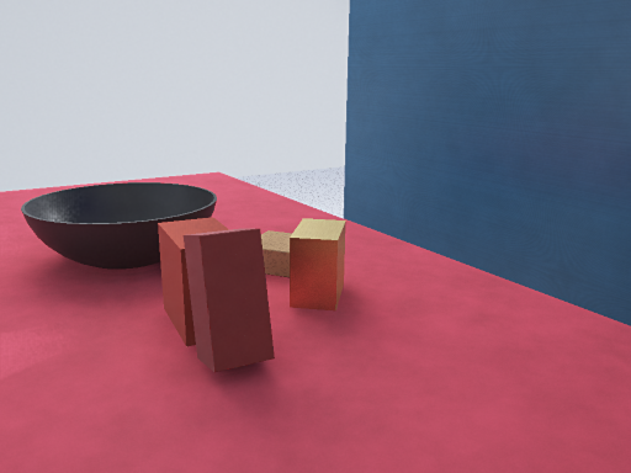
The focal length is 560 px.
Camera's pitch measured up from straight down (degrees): 73
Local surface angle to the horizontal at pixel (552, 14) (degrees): 90
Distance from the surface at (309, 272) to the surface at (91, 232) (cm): 20.5
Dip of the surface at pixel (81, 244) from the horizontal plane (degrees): 61
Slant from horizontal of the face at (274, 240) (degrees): 0
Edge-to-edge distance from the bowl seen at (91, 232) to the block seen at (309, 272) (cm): 10.8
